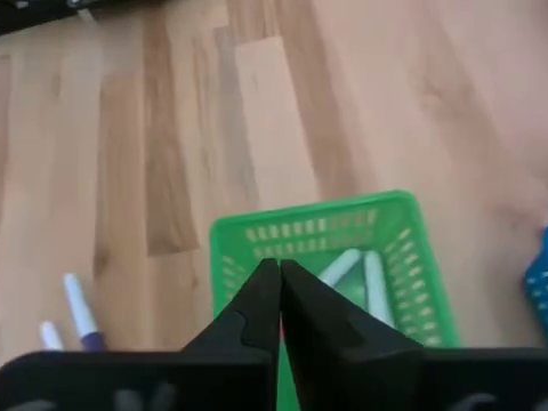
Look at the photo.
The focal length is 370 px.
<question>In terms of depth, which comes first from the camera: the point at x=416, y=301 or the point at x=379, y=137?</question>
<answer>The point at x=416, y=301</answer>
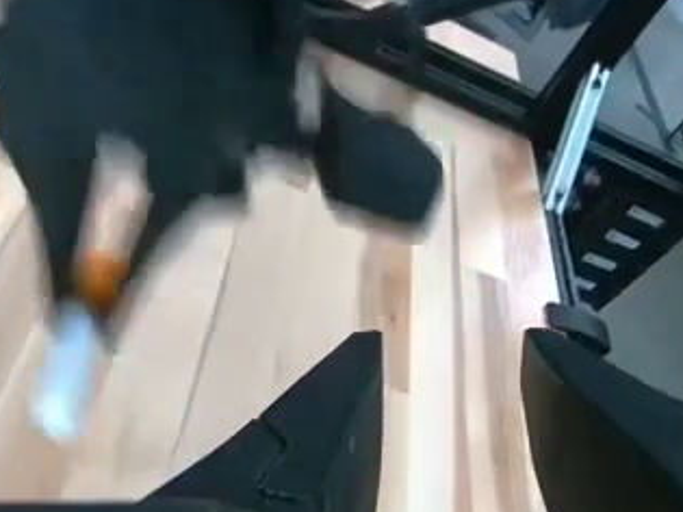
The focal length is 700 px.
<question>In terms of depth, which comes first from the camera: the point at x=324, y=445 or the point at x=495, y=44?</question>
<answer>The point at x=324, y=445</answer>
